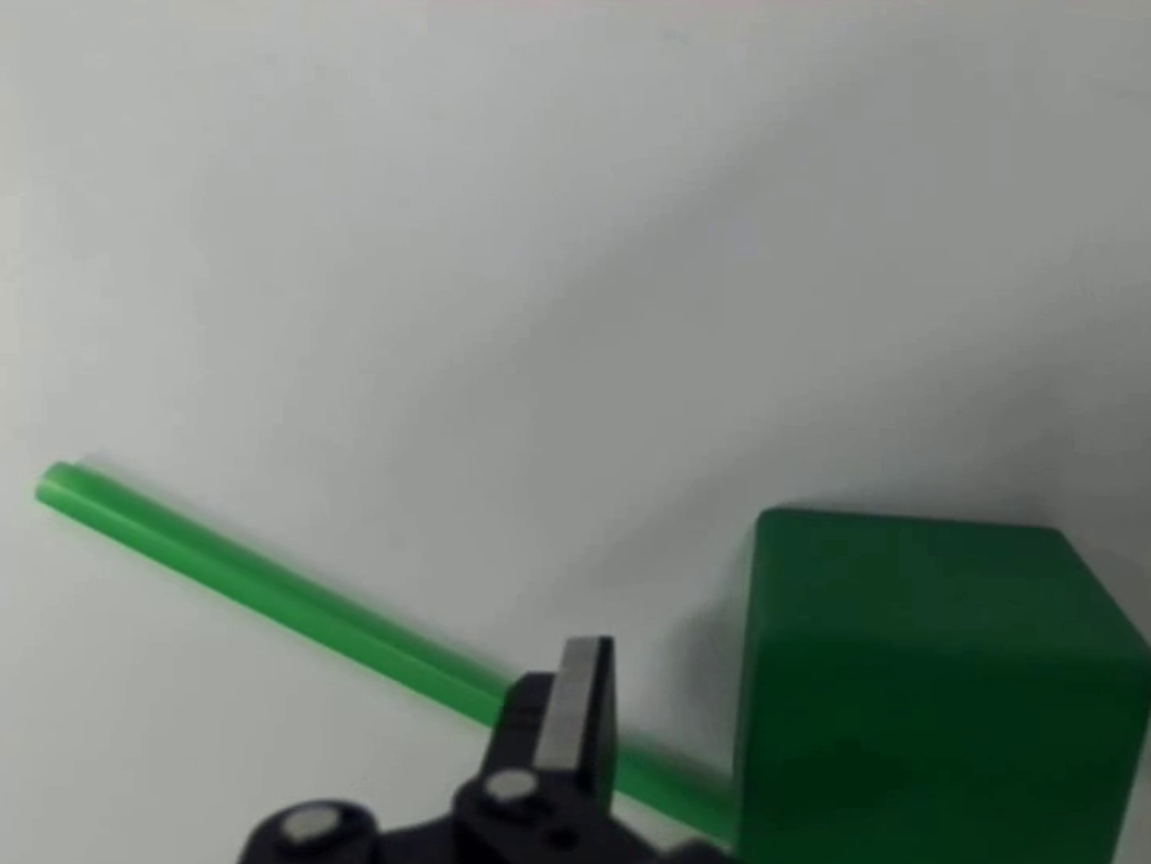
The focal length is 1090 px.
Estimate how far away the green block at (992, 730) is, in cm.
14.5
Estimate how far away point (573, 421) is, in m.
0.174
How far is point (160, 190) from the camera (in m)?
0.165
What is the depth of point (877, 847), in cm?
15.5
